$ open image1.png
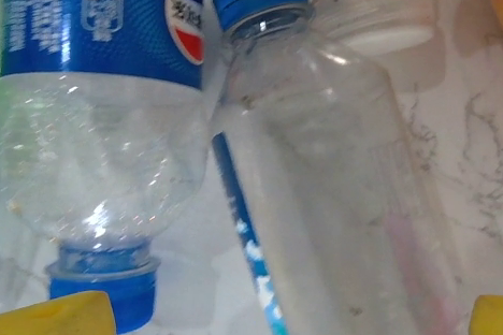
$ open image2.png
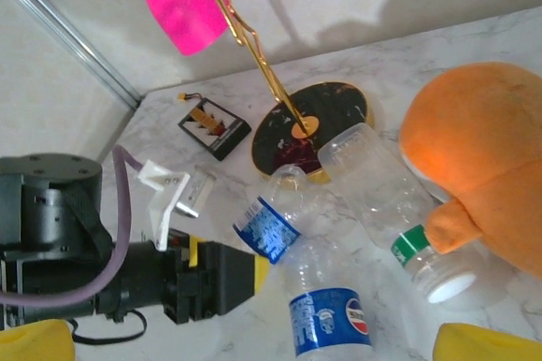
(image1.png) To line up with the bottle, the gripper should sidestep left.
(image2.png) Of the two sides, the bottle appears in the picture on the right.
